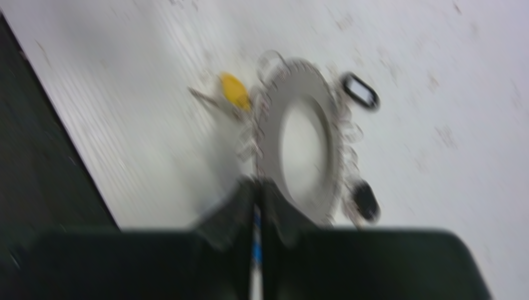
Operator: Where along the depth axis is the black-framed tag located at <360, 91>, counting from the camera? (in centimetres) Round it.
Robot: 27 cm
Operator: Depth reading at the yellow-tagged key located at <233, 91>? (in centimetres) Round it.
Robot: 22 cm
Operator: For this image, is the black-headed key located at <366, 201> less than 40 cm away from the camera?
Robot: yes
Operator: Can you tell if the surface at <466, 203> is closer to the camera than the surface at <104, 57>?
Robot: no
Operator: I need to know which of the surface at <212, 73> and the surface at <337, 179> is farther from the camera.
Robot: the surface at <337, 179>
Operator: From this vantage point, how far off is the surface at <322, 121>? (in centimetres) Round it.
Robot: 26 cm
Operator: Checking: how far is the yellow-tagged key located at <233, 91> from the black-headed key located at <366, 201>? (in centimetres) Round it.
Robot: 17 cm
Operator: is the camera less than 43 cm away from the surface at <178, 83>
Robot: yes
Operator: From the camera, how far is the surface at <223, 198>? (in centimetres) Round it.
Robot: 23 cm
